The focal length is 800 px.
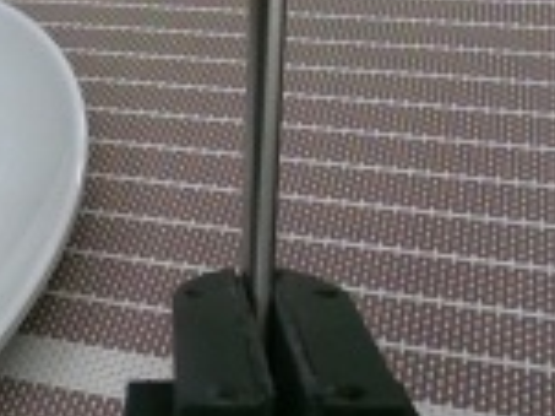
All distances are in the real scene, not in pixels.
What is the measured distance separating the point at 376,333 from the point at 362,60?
0.092m

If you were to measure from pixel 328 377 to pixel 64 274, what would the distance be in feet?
0.367

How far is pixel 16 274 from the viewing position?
0.151m

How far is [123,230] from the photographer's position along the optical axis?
0.612 ft

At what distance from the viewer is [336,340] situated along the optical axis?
0.287 feet

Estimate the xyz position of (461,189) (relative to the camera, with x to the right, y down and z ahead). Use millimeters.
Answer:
(42, -4, 192)

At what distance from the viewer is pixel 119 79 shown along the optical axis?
229 mm

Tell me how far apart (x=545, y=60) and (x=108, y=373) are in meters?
0.142

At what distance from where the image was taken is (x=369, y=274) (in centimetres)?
17.4

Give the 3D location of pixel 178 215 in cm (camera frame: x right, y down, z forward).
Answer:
(-2.4, 0.2, 18.9)

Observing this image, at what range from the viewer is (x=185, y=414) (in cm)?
7.4

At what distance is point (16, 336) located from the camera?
16.5 centimetres

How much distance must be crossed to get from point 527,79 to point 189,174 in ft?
0.299

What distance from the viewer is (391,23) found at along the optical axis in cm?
24.0

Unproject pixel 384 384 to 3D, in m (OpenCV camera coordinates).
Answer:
(0.010, 0.017, 0.079)

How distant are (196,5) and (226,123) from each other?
5.9cm

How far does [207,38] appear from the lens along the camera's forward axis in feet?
0.790
